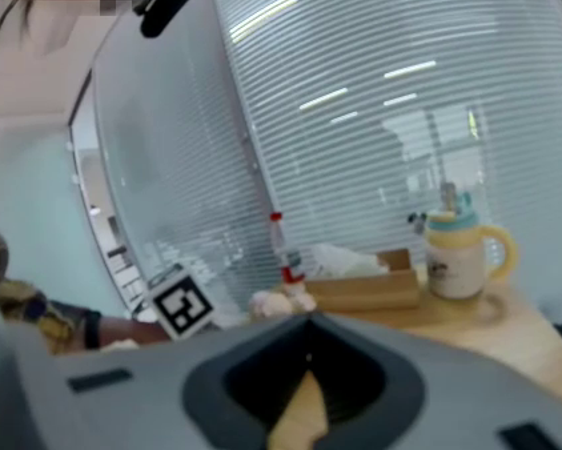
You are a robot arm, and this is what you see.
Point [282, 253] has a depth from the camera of 50.8 centimetres.
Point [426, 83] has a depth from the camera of 32.7 centimetres.
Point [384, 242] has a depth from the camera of 48.7 centimetres.
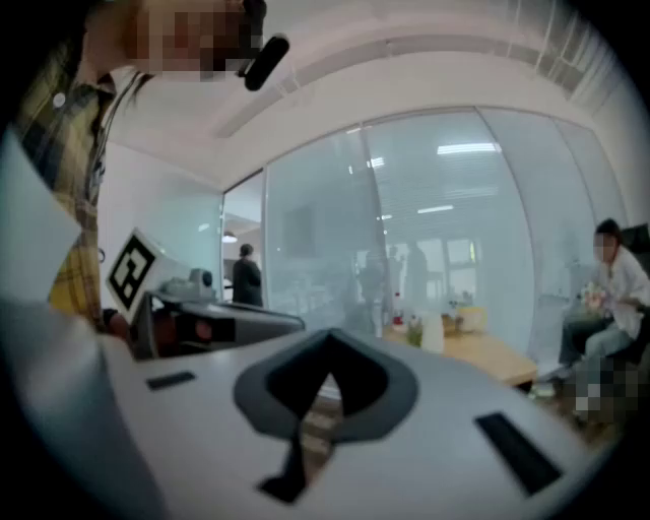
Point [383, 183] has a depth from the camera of 101.2 centimetres.
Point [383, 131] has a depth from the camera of 102.1 centimetres.
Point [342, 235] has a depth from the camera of 112.7 centimetres.
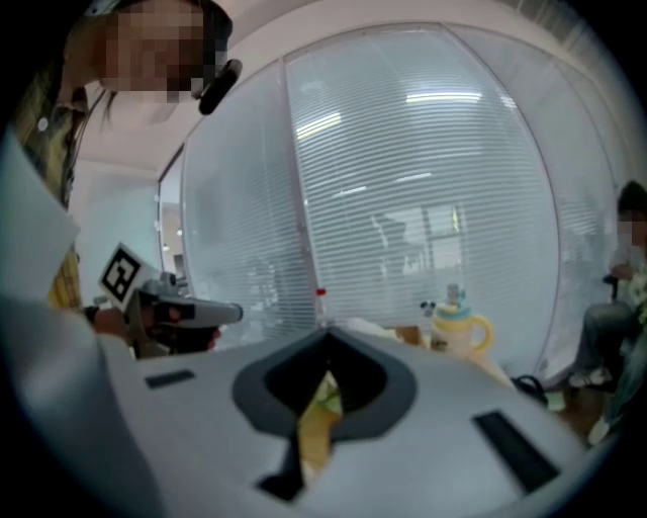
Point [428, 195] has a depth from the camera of 42.6 centimetres.
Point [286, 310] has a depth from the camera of 66.5 centimetres.
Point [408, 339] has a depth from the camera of 41.0 centimetres.
